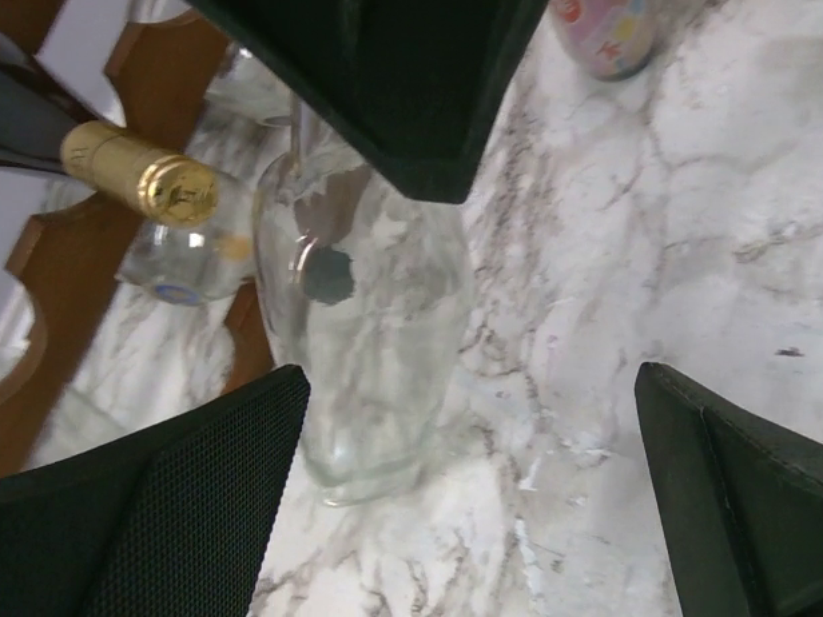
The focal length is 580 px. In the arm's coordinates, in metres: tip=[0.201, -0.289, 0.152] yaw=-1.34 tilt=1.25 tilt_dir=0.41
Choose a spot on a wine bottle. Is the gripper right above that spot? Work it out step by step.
Wine bottle: pixel (7, 119)
Going straight down, the gripper lands at: (616, 431)
Offset right in the picture ≈ -0.222 m
Offset up in the picture ≈ 0.131 m
Picture right, in the arm's axes = (cos(yaw), sin(yaw)) = (cos(-1.34), sin(-1.34)) = (0.229, -0.973)
Picture up, in the arm's axes = (-sin(yaw), cos(yaw)) = (0.973, 0.229)
Move = offset right × picture right + offset up × picture up = -0.222 × (0.229, -0.973) + 0.131 × (0.973, 0.229) = (0.077, 0.246) m
Target = tip + move = (0.201, -0.289) + (0.077, 0.246) = (0.278, -0.043) m
Length of the move = √(0.077² + 0.246²) = 0.258 m
Lined up (within 0.02 m)? 0.258 ≥ 0.02, so no
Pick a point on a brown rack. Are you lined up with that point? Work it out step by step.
Brown rack: pixel (74, 242)
Going straight down, the gripper lands at: (616, 431)
Offset right in the picture ≈ -0.200 m
Offset up in the picture ≈ 0.078 m
Picture right, in the arm's axes = (cos(yaw), sin(yaw)) = (cos(-1.34), sin(-1.34)) = (0.229, -0.973)
Picture up, in the arm's axes = (-sin(yaw), cos(yaw)) = (0.973, 0.229)
Move = offset right × picture right + offset up × picture up = -0.200 × (0.229, -0.973) + 0.078 × (0.973, 0.229) = (0.030, 0.212) m
Target = tip + move = (0.201, -0.289) + (0.030, 0.212) = (0.231, -0.077) m
Length of the move = √(0.030² + 0.212²) = 0.214 m
Lined up (within 0.02 m)? 0.214 ≥ 0.02, so no
